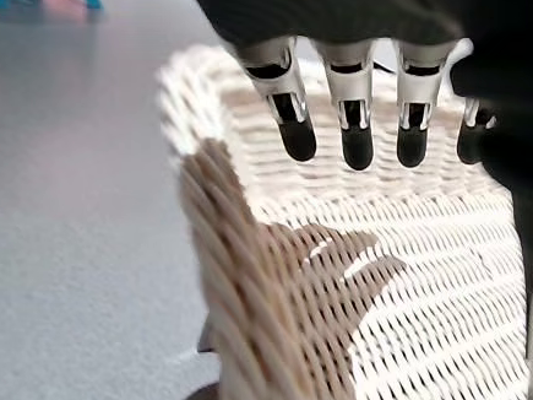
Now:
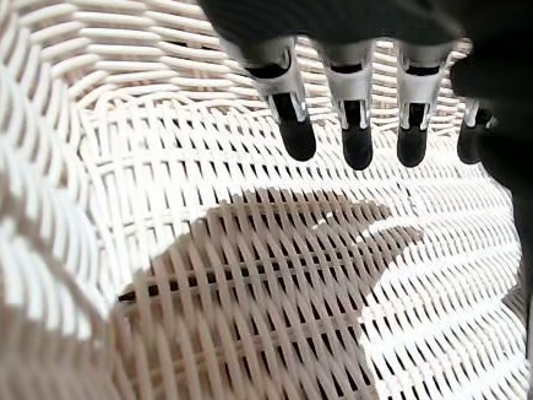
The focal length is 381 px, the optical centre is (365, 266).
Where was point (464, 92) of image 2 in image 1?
on the gripper
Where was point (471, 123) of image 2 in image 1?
on the gripper
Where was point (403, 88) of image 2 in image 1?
on the gripper
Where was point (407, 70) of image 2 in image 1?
on the gripper
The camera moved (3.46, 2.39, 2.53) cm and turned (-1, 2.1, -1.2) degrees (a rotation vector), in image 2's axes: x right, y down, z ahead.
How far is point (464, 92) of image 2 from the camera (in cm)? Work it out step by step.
Same point in image 1: it moves with the camera, so can't triangulate
Depth by eye ≈ 6.2 cm
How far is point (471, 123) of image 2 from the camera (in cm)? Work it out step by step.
Same point in image 1: it moves with the camera, so can't triangulate
Depth by eye ≈ 14.4 cm
